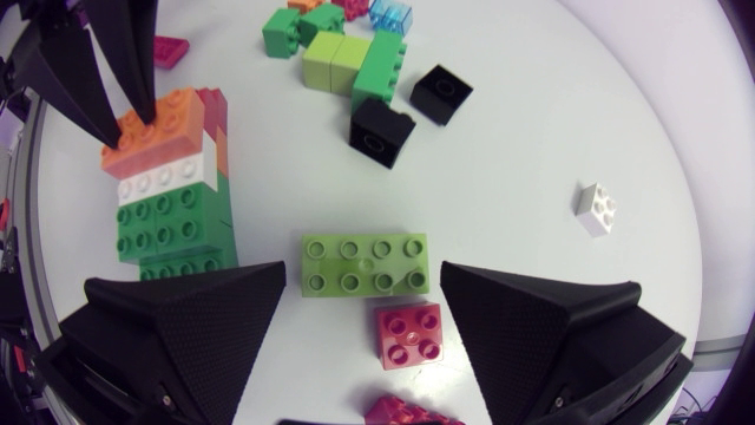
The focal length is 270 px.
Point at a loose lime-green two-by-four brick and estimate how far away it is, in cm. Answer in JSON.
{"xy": [363, 255], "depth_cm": 12.8}
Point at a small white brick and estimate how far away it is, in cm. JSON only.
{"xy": [598, 209], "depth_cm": 15.2}
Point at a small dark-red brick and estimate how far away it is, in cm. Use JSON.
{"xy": [409, 334], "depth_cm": 11.8}
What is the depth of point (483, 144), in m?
0.18
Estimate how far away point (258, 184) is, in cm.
15.3
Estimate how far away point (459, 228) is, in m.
0.16
